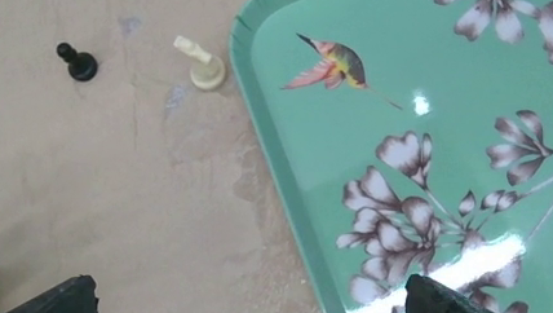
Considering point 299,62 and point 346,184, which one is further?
point 299,62

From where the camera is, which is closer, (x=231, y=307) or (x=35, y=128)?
(x=231, y=307)

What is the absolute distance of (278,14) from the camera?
38.6 centimetres

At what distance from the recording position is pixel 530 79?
34.2 centimetres

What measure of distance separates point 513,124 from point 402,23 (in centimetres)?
9.3

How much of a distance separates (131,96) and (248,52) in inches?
3.45

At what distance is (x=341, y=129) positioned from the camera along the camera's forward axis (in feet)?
1.161

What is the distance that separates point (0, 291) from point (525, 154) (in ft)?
1.133

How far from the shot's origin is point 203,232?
35.4 cm

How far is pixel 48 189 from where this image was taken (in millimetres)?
383

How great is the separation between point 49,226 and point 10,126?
0.085 meters

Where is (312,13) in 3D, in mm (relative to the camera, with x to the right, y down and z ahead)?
(23, -92, 383)

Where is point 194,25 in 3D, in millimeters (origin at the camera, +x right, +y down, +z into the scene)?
(-58, -90, 401)

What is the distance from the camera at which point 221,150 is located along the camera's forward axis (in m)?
0.369

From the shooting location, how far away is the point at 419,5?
37.0cm

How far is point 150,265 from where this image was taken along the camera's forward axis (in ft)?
1.159

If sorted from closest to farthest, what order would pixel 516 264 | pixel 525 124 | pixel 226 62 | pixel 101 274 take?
pixel 516 264, pixel 525 124, pixel 101 274, pixel 226 62

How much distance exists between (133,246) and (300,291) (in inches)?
4.46

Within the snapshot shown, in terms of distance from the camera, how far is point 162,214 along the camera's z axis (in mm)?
363

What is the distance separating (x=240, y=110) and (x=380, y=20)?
0.346ft

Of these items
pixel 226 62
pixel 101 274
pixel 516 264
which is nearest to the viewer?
pixel 516 264

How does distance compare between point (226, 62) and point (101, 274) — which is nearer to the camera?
point (101, 274)

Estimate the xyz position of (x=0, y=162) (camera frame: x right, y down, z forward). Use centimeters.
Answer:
(-19.9, 0.4, 39.7)
